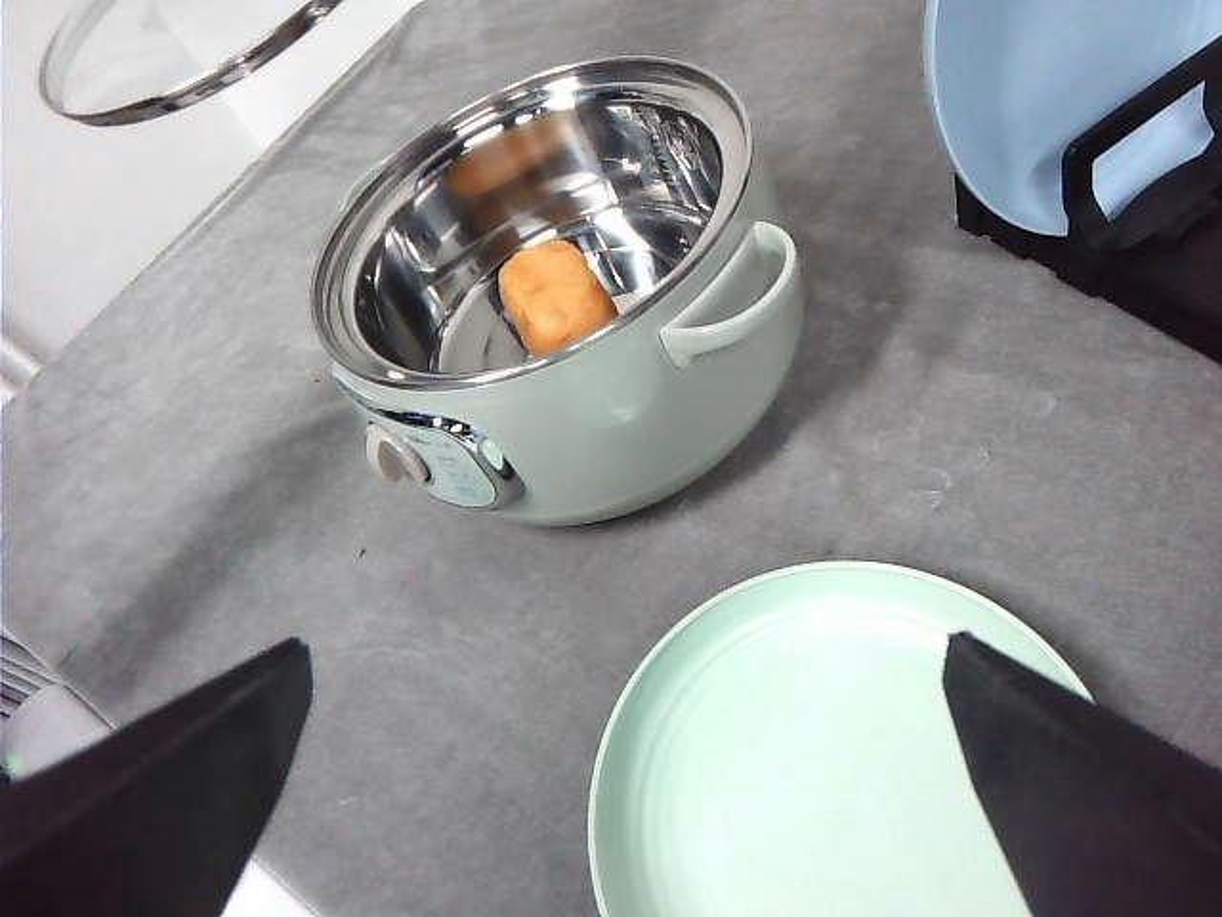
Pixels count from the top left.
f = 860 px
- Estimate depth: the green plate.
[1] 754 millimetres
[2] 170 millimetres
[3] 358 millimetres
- [3] 358 millimetres
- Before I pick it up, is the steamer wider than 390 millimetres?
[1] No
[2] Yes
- [1] No
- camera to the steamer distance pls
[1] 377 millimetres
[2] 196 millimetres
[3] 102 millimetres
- [1] 377 millimetres
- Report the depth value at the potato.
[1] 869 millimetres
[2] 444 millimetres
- [2] 444 millimetres
